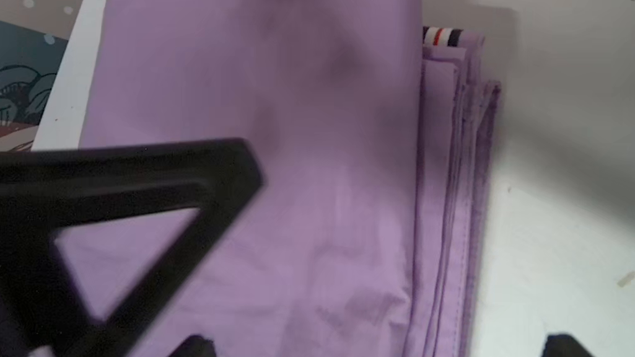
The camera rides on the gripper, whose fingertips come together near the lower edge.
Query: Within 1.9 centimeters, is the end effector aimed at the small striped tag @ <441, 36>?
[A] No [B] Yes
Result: A
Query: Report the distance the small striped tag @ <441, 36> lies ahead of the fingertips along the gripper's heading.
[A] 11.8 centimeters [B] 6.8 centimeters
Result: A
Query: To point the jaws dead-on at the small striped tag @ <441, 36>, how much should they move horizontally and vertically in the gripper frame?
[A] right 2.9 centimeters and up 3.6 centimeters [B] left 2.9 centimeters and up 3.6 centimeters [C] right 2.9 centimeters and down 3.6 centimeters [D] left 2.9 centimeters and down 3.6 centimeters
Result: A
